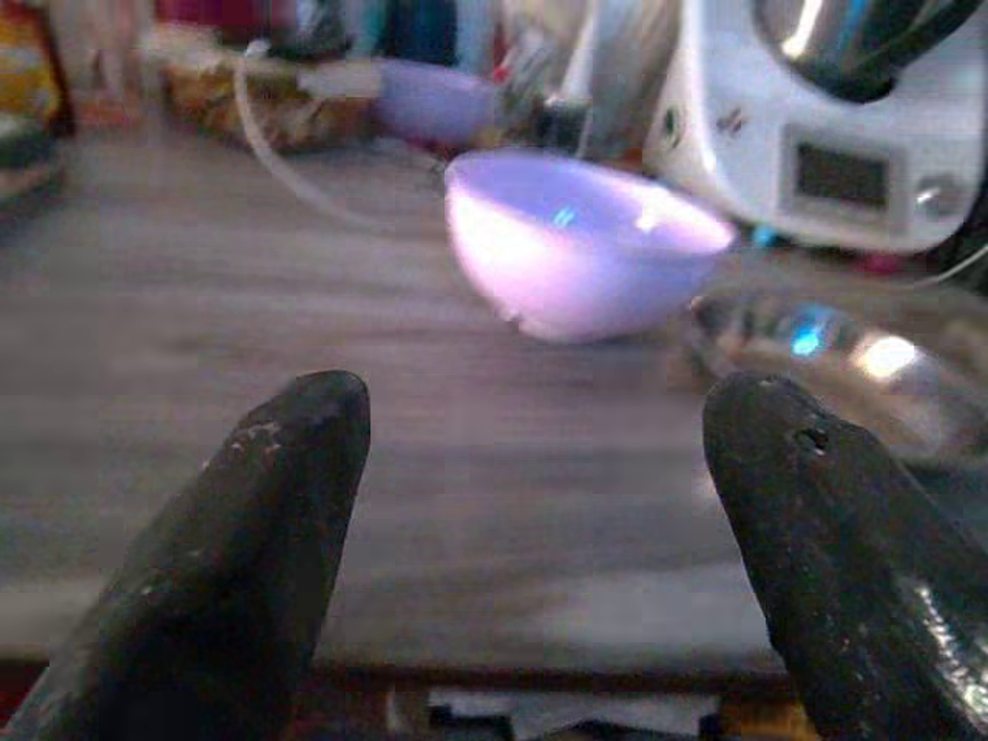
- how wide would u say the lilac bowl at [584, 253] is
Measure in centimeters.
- Maybe 12.4 cm.
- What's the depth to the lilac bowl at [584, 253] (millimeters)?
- I'd estimate 270 mm.
